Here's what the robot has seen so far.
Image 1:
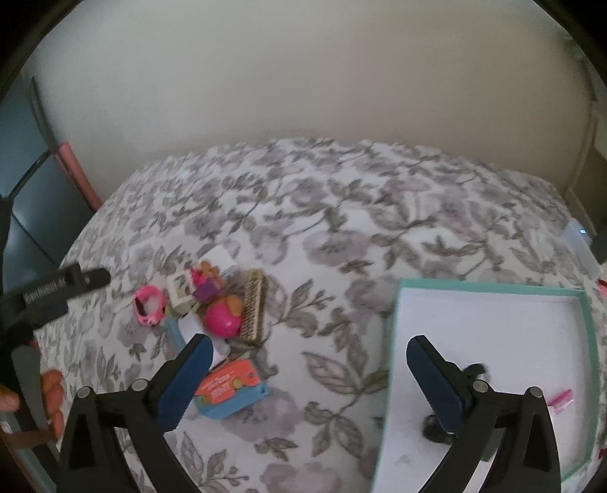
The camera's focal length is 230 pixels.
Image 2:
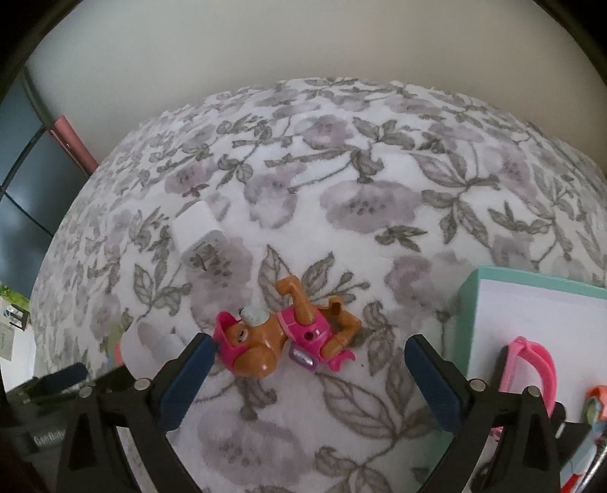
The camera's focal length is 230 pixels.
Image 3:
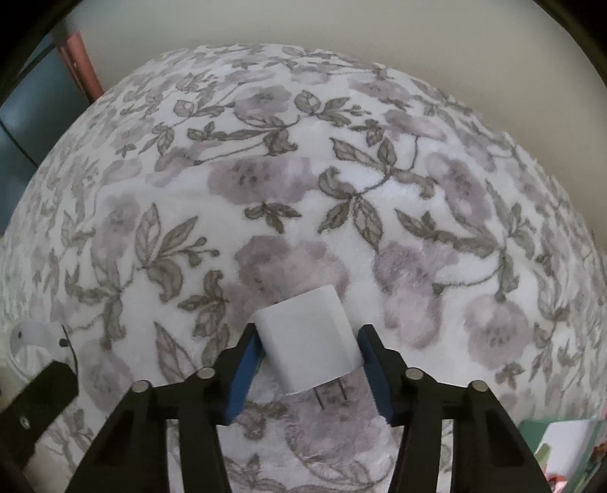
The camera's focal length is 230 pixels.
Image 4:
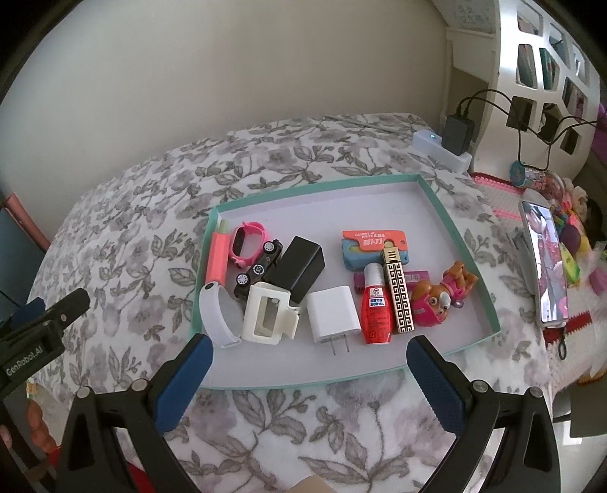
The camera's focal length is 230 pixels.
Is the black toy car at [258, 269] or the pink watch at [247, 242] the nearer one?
The black toy car.
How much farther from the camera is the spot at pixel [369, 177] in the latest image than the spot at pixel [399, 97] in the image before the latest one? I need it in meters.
0.085m.
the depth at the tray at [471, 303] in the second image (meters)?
Roughly 0.101m.
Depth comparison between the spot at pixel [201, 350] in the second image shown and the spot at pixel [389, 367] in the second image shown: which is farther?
The spot at pixel [389, 367] in the second image shown.
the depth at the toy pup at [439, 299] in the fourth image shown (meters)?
Roughly 0.178m.
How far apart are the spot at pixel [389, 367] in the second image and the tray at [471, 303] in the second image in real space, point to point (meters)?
Roughly 0.058m.
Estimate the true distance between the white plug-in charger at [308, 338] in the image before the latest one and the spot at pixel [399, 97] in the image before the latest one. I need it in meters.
Roughly 0.266m.
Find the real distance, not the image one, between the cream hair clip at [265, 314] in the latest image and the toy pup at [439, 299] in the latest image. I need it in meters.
Roughly 0.153m.
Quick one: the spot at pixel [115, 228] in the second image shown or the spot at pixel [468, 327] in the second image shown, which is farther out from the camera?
The spot at pixel [115, 228] in the second image shown.
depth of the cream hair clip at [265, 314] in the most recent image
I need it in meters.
Roughly 0.197m.
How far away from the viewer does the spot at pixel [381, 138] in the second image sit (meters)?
Roughly 0.203m.
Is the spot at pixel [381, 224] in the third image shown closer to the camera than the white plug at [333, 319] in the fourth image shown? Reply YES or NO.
YES.
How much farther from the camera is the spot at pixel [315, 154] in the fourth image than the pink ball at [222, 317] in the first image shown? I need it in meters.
0.177m.
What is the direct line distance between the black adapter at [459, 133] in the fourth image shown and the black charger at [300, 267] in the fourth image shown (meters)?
Roughly 0.341m.
